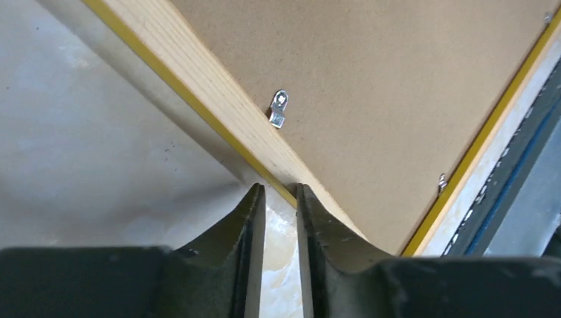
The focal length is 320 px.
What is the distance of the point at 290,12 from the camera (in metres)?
0.136

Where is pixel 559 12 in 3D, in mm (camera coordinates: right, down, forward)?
(292, -153, 328)

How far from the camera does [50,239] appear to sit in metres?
0.109

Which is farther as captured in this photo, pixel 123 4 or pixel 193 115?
pixel 193 115

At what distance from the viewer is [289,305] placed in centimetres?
20.9

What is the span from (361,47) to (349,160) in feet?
0.212

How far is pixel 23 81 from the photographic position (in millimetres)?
91

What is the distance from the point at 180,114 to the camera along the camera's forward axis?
0.122 m

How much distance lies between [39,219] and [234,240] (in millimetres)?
71

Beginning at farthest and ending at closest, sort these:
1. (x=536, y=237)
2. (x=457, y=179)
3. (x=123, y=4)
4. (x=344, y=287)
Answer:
(x=536, y=237), (x=457, y=179), (x=123, y=4), (x=344, y=287)

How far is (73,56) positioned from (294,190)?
3.90 inches

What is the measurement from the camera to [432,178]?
0.882 feet

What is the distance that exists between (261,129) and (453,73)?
0.184m

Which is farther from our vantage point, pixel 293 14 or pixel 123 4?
pixel 293 14

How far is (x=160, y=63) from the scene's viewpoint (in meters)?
0.099

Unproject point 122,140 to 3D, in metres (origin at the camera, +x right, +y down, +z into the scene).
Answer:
(-0.056, -0.007, 0.113)

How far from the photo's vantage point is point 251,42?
12.9 cm

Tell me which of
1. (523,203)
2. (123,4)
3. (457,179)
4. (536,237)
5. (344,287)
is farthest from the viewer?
(536,237)

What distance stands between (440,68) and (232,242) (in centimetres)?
20.8

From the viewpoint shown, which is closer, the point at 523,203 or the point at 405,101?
the point at 405,101

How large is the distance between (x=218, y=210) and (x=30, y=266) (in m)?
0.118

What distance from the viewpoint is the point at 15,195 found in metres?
0.099

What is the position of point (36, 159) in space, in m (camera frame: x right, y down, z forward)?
(-0.076, 0.000, 0.099)
